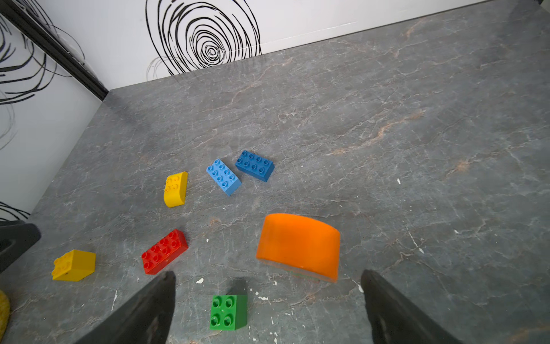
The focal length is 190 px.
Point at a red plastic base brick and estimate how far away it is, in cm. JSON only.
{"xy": [170, 246], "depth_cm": 30.0}
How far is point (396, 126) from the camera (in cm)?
32.6
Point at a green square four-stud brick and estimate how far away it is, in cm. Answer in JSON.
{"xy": [228, 311], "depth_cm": 22.2}
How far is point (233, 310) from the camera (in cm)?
22.1
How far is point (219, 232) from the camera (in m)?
0.311
